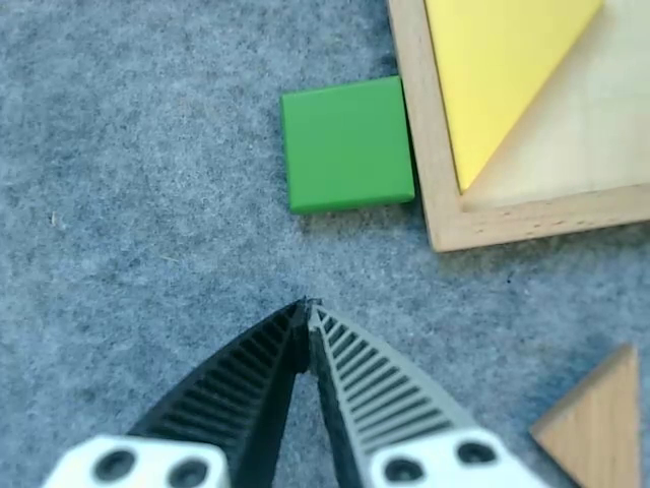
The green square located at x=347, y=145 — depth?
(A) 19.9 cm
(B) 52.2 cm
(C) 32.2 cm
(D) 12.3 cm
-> D
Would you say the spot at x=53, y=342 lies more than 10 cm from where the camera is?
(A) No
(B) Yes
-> B
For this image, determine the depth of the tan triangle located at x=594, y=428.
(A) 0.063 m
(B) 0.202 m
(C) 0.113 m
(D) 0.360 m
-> C
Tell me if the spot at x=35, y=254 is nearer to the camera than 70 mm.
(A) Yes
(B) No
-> B
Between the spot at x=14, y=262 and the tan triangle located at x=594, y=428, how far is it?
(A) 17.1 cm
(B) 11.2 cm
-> A
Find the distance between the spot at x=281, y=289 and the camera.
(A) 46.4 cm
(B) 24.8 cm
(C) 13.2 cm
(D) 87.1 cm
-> C
